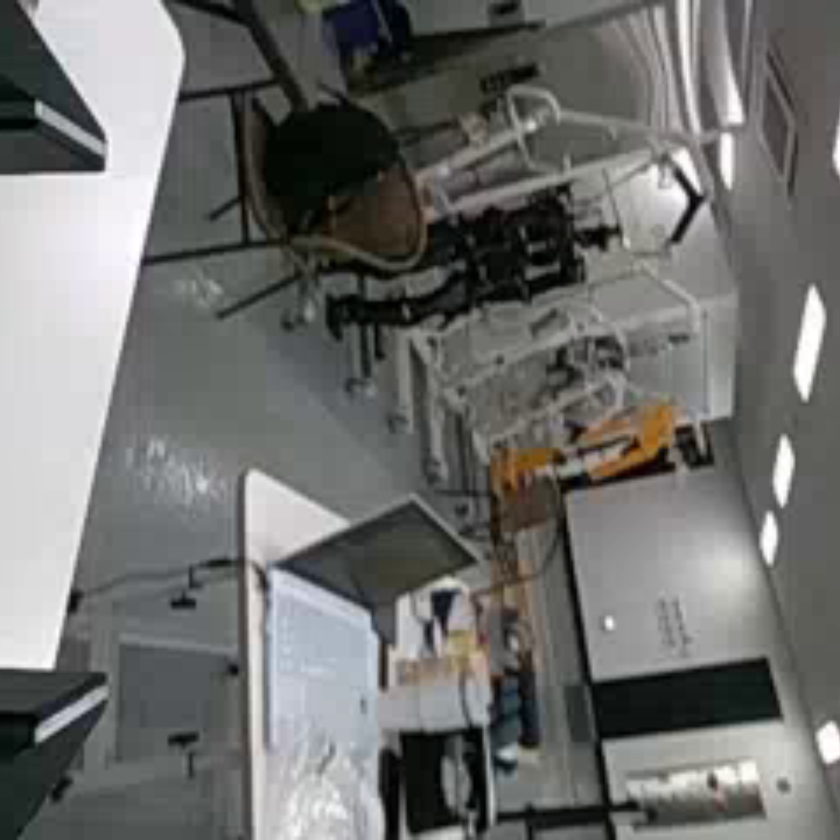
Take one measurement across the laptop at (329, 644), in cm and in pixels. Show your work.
True size ≈ 36.7 cm
Edges: (276, 742), (410, 497)
Size in pixels = √((410 - 276)² + (742 - 497)²) = 279 px
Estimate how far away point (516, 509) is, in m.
4.584
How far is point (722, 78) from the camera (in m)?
5.879
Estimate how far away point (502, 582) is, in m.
5.767
